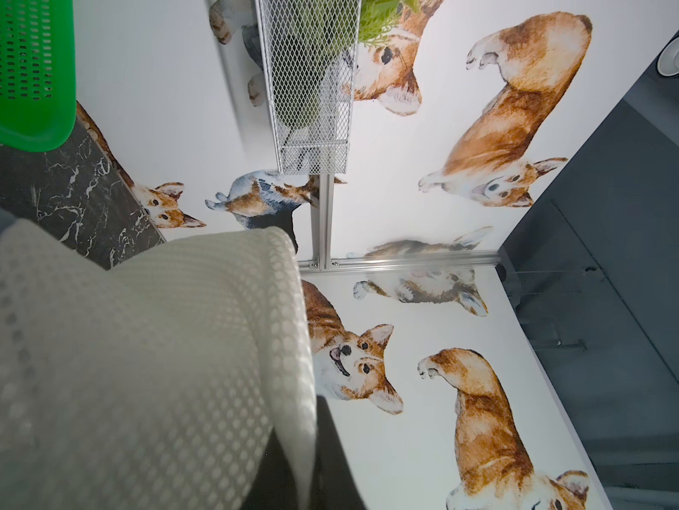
<question>How far away does the point at x=400, y=242 sit from the point where this was shot? Use mm. No need to be exact. Number only.</question>
<answer>851</answer>
<question>I'd like the distance from the camera to the point at x=412, y=344. Use mm. No need to be exact. Number only.</question>
<answer>790</answer>
<question>Camera-to-point at x=543, y=95 range? Use mm. No need to be exact. Number only.</question>
<answer>540</answer>
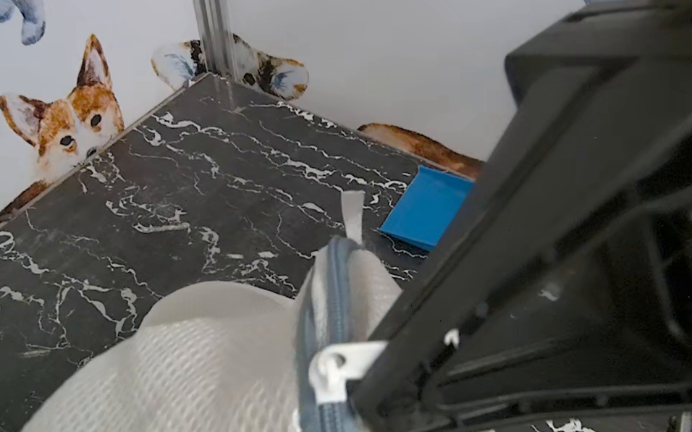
<question>How far away does the point at x=449, y=111 sit from the point where this was shot? Use mm. No need to be exact. Number only.</question>
<answer>680</answer>
<question>I'd like the distance from the camera to the point at x=266, y=44. Use mm. No need to be exact. Number only.</question>
<answer>782</answer>
<question>Camera-to-point at x=486, y=22 range? Use mm. No need to be exact. Number only.</question>
<answer>593</answer>
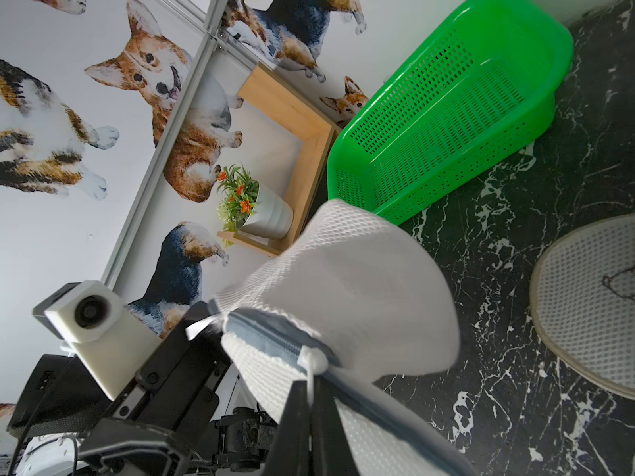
<question>How far away does the point at x=597, y=213 sit from the point where this was shot? Use mm. No need to be exact. Number only.</question>
<answer>301</answer>
<question>I'd like the distance from the camera to the point at x=367, y=71. Use mm. No need to be exact. Number only.</question>
<answer>656</answer>
<question>Camera-to-point at x=456, y=173 range? Use mm. No need to be exact. Number only.</question>
<answer>402</answer>
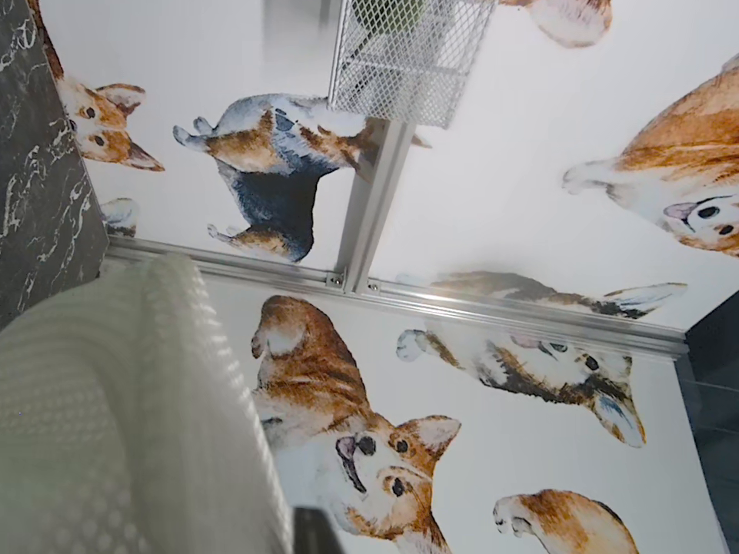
<question>How far away does the point at x=337, y=279 sit from the point where this was shot? Use mm. No need to be exact. Number only.</question>
<answer>887</answer>
<question>I'd like the distance from the camera to the point at x=523, y=167. Use mm. No need to be exact. Number only.</question>
<answer>686</answer>
<question>Camera-to-point at x=680, y=113 range? Use mm. No need to be exact. Number only.</question>
<answer>617</answer>
